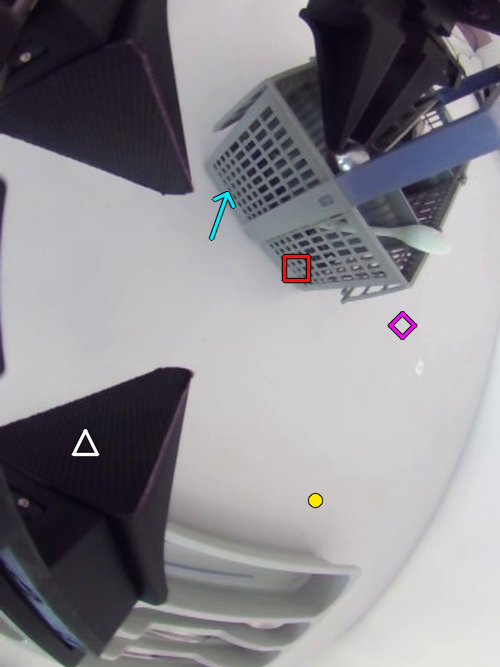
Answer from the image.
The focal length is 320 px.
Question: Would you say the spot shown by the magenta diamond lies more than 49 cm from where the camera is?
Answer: No.

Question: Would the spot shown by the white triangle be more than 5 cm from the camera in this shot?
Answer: Yes.

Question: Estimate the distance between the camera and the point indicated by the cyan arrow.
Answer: 23.4 cm.

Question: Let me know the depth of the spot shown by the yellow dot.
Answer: 30.9 cm.

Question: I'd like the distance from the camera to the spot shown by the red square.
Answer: 25.1 cm.

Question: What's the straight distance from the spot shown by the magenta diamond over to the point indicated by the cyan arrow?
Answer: 25.9 cm.

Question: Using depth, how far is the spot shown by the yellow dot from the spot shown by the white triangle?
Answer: 30.9 cm.

